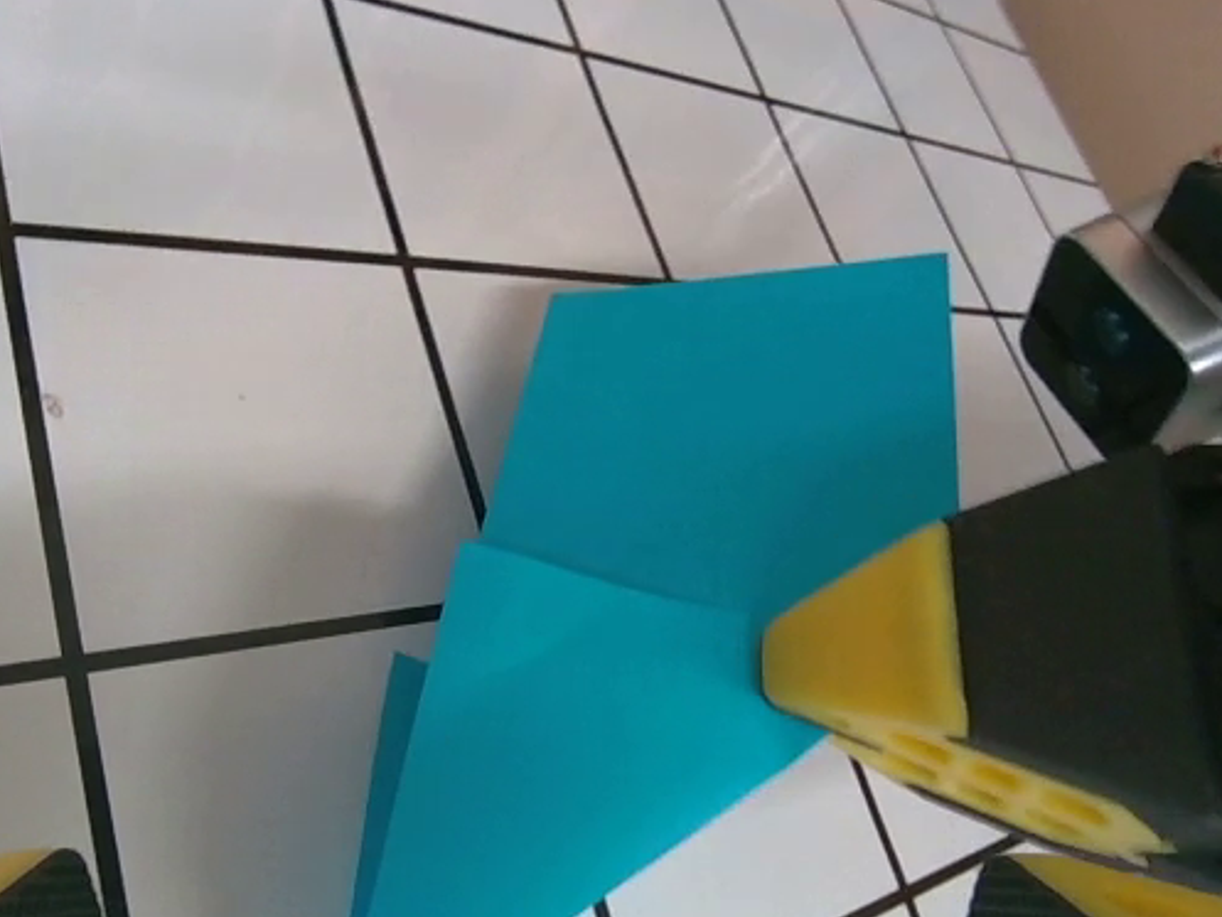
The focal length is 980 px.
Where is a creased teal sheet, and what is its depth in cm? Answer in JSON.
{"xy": [729, 438], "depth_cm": 21.1}
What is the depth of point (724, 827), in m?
0.247
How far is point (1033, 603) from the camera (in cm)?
14.8
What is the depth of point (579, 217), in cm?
31.3
